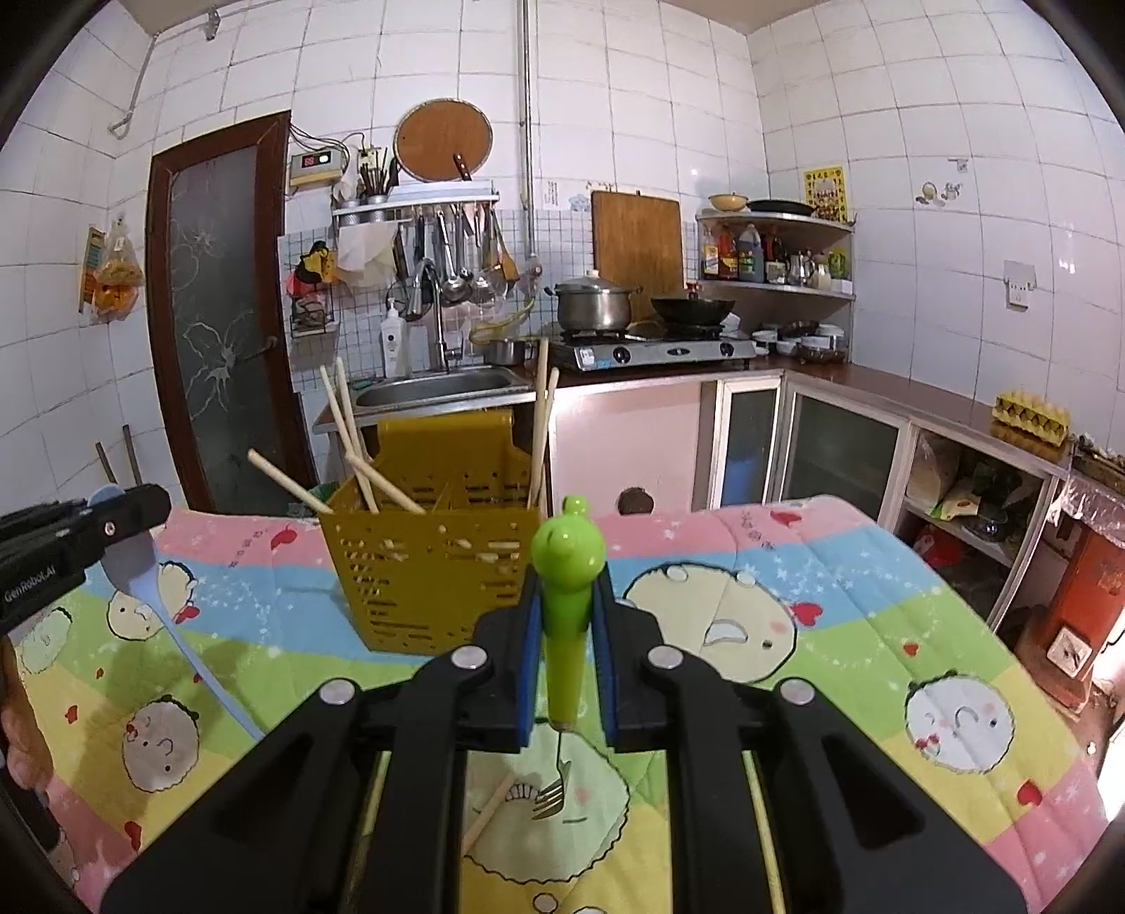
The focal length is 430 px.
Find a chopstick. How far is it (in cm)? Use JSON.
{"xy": [318, 505], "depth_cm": 25.4}
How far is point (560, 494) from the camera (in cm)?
131.2
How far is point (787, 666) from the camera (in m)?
0.256
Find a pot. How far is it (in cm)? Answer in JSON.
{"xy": [591, 303], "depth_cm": 129.0}
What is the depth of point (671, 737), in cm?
6.2
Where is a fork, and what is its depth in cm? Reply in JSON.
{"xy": [553, 798], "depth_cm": 19.0}
